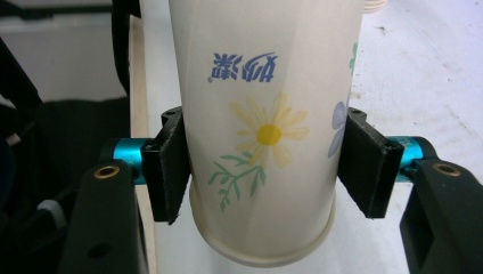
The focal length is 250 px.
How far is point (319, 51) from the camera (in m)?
0.067
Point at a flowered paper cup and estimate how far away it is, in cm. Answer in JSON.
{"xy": [268, 125], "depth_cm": 7.4}
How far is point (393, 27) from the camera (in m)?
0.278
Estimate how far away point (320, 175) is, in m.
0.085
